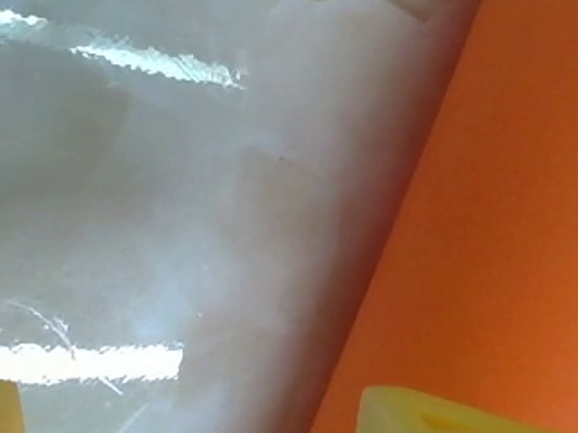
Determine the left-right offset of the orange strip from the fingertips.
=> Probably 0.060 meters to the right.
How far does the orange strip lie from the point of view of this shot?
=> It's about 0.110 meters away.
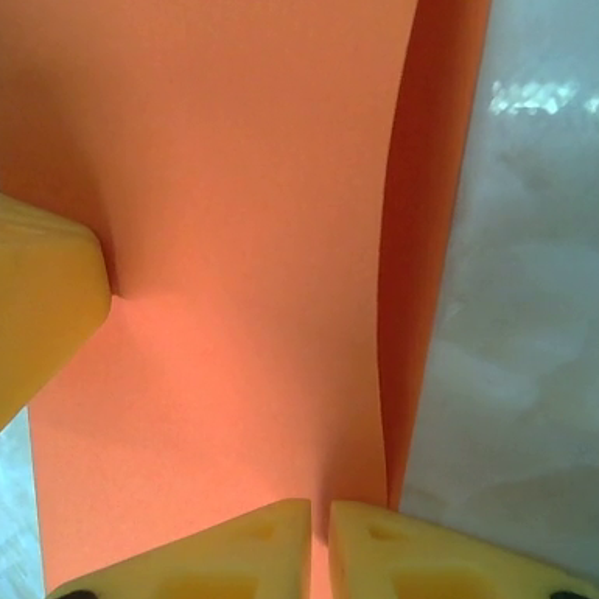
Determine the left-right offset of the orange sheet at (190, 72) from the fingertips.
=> Probably 0.019 meters to the left.
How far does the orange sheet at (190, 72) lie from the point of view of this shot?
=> It's about 0.083 meters away.
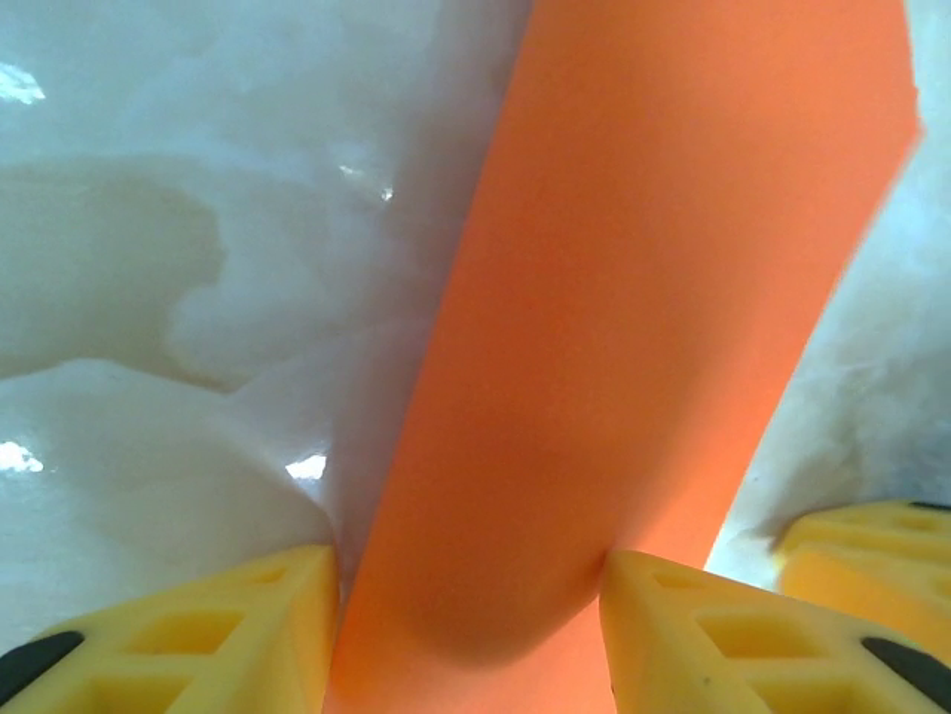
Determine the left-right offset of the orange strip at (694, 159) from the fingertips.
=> Probably 0.032 meters to the right.
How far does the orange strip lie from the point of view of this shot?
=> It's about 0.085 meters away.
